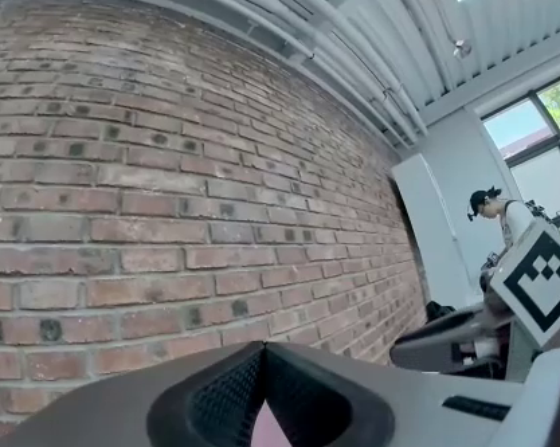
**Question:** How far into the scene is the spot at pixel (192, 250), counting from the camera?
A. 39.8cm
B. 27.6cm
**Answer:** A

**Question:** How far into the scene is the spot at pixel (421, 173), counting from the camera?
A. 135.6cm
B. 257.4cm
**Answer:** A

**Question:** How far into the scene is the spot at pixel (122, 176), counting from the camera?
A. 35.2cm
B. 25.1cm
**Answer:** A

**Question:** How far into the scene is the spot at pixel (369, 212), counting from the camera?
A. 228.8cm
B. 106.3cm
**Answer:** B

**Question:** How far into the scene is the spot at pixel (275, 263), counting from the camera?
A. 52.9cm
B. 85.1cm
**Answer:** A

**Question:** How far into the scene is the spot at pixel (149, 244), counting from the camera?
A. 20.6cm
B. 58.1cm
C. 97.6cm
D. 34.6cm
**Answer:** D

